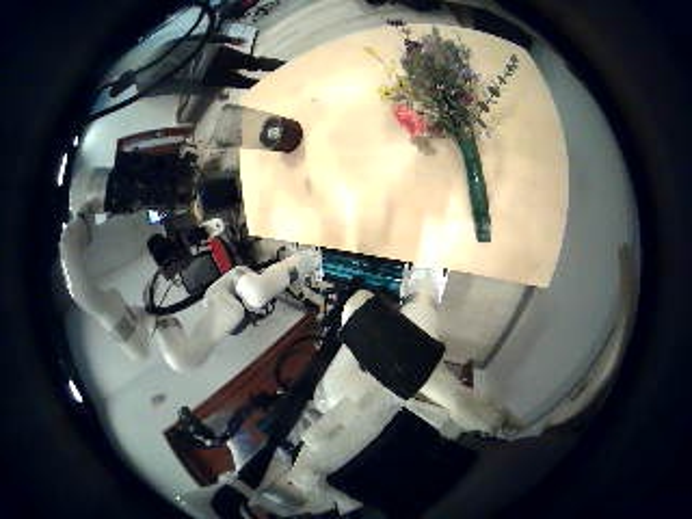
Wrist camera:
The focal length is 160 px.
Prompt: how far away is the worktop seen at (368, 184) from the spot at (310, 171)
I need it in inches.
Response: From the spot at (310, 171) to the worktop seen at (368, 184) it is 8.2 in.

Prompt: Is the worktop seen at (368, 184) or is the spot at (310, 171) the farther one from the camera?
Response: From the camera's viewpoint, the farther of the worktop seen at (368, 184) and the spot at (310, 171) is the spot at (310, 171).

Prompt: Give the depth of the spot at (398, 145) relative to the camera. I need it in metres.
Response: Relative to the camera, the spot at (398, 145) sits at a depth of 0.341 m.

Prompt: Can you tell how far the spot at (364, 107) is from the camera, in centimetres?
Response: The distance from the camera to the spot at (364, 107) is 33.7 cm.

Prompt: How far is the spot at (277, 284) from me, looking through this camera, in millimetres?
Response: From the viewpoint of this photo, the spot at (277, 284) is 500 mm away.

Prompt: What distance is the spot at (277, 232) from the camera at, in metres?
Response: Looking through the camera, the spot at (277, 232) is about 0.674 m away.

